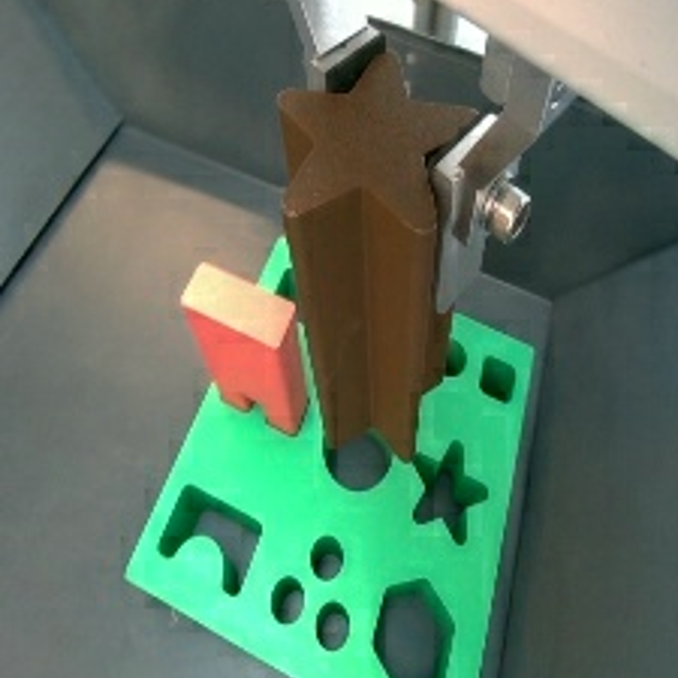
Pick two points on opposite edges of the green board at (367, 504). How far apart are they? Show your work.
True size ~ 23.6 cm
Edge pixels: (172, 471), (504, 528)
Size in pixels = sqrt((504 - 172)**2 + (528 - 471)**2) = 337 px
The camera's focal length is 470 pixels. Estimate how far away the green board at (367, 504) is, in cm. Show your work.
Depth = focal length * true size / size in pixels = 470 * 23.6 / 337 = 32.9 cm
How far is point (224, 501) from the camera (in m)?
0.33
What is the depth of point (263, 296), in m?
0.27
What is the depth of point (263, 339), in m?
0.26
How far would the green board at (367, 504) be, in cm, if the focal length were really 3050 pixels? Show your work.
Depth = focal length * true size / size in pixels = 3050 * 23.6 / 337 = 213.6 cm
